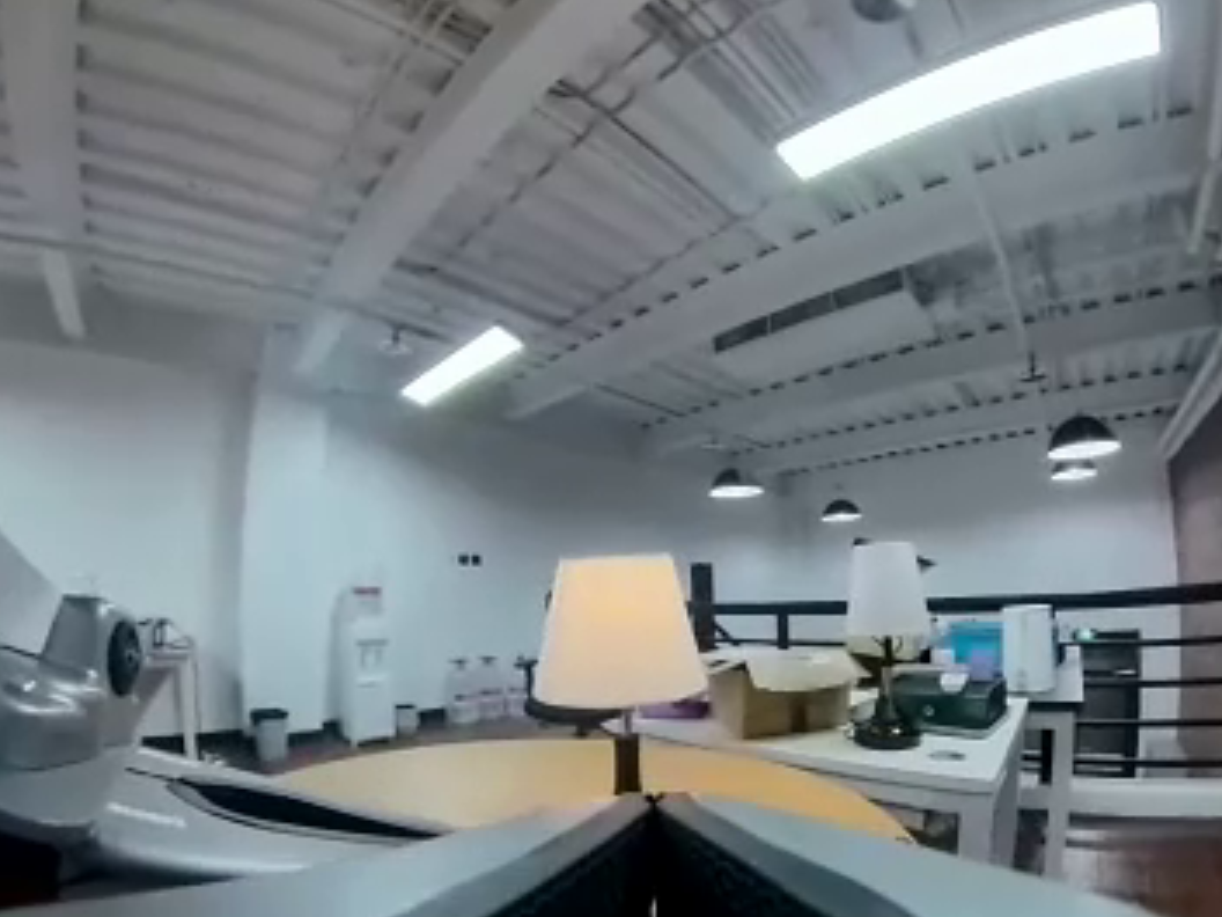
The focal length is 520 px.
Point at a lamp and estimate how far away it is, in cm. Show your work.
Location: (619, 637)
Edge pixels: (536, 673), (702, 673)
Apparent size = 702 - 536 = 166 px
Real size: about 19.4 cm
Distance = focal length * real size / apparent size = 520 * 19.4 / 166 = 60.8 cm
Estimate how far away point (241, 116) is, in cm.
146.9
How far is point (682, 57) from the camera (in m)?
1.518
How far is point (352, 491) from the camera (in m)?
3.733
